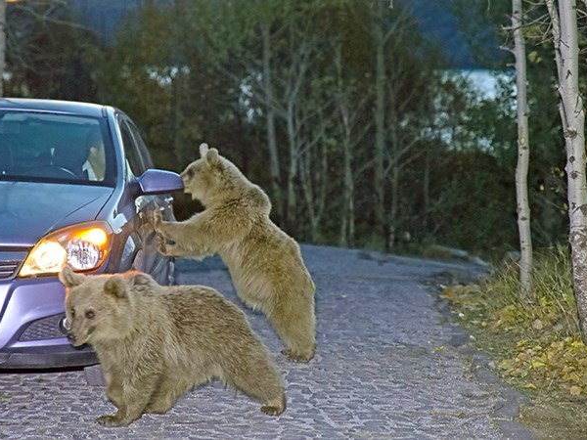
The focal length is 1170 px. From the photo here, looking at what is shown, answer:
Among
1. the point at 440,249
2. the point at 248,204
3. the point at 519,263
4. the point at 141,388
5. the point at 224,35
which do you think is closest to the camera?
the point at 141,388

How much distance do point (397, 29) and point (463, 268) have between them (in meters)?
26.2

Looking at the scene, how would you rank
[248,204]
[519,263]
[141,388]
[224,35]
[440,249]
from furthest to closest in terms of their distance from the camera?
1. [224,35]
2. [440,249]
3. [519,263]
4. [248,204]
5. [141,388]

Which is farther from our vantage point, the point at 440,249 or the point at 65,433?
the point at 440,249

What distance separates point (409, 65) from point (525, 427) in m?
41.3

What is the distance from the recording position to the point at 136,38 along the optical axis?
2003 inches

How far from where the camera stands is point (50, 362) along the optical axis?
7.11 meters

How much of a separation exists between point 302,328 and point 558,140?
73.9 feet

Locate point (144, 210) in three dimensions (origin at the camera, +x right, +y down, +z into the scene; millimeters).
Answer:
(-1104, -69, 8637)

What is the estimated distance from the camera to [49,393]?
7.74 meters

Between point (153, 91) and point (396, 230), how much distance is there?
12179mm

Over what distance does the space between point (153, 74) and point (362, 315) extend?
39408 mm

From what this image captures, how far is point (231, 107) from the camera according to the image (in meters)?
47.0

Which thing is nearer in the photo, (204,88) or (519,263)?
(519,263)

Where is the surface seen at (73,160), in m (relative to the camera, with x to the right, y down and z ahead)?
(-1.66, -0.45, 8.81)

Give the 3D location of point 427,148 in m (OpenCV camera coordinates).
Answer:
(5.38, -2.90, 47.16)

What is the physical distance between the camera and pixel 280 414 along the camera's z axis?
23.3 ft

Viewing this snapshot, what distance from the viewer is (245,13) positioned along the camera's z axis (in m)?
41.8

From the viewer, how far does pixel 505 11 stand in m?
31.5

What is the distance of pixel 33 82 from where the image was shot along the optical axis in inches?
1912

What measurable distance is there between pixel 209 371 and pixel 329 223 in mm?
38787

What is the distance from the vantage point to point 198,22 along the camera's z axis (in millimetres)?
44838

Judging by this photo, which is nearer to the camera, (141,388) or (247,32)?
(141,388)
